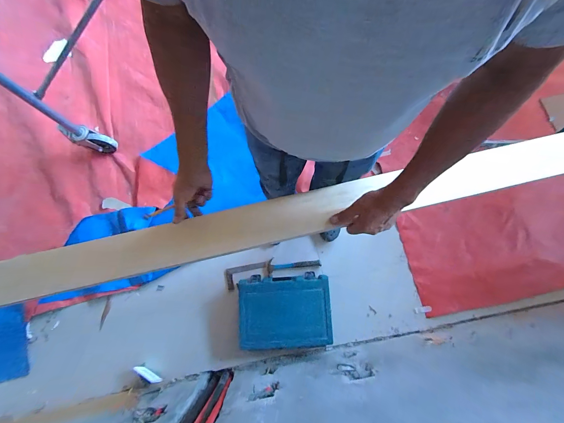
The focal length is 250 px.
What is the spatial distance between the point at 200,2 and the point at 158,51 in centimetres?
23.9

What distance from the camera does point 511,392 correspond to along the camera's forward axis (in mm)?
679

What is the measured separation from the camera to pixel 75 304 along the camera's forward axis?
48.81 inches

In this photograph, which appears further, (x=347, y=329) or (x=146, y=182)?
(x=146, y=182)

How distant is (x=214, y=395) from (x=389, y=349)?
0.74 m

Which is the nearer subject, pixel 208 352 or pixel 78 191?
pixel 208 352

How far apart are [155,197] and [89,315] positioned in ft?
2.08

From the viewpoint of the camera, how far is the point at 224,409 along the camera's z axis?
2.813 feet

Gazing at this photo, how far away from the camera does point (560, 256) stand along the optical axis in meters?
1.27

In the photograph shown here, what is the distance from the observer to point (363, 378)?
88.0 cm

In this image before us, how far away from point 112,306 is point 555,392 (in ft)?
5.25

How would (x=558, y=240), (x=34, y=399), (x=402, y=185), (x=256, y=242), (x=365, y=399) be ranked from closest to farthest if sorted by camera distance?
1. (x=402, y=185)
2. (x=256, y=242)
3. (x=365, y=399)
4. (x=34, y=399)
5. (x=558, y=240)

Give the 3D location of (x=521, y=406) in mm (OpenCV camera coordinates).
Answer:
(572, 467, 606)

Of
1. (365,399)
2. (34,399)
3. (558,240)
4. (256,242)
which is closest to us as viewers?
(256,242)

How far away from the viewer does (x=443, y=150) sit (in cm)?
41.4

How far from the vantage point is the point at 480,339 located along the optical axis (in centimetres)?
102.4

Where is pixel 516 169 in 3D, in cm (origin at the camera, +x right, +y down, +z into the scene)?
(54.0, -9.7, 58.5)

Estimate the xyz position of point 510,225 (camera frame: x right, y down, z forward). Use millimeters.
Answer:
(1207, 77, 1340)

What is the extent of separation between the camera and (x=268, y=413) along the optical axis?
0.77 m

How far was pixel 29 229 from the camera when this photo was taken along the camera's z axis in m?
1.45

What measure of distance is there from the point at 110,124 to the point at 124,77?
31.0 centimetres

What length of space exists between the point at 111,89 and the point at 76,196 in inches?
25.99

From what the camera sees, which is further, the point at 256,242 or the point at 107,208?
the point at 107,208
